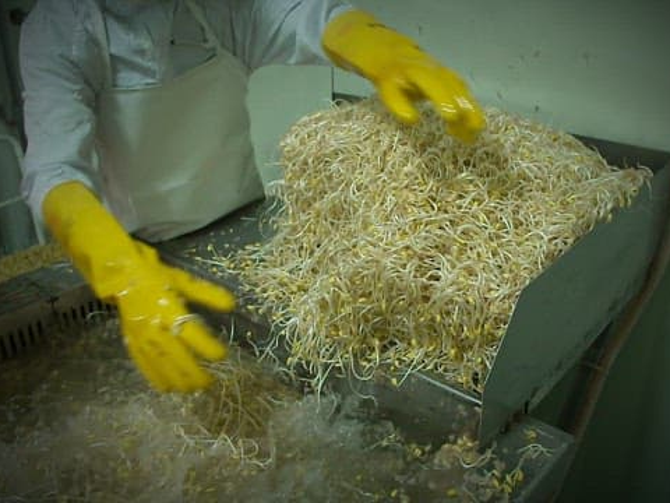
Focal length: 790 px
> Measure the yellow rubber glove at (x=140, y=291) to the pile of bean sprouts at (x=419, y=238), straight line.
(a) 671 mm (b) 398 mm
b
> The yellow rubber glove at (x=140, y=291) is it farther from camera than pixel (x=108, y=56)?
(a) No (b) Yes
a
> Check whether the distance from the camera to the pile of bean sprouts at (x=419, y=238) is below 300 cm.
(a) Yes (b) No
a
